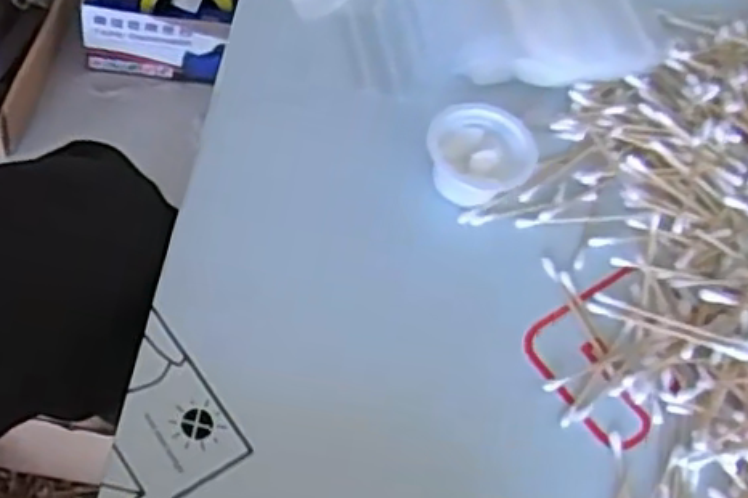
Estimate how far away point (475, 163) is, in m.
0.45
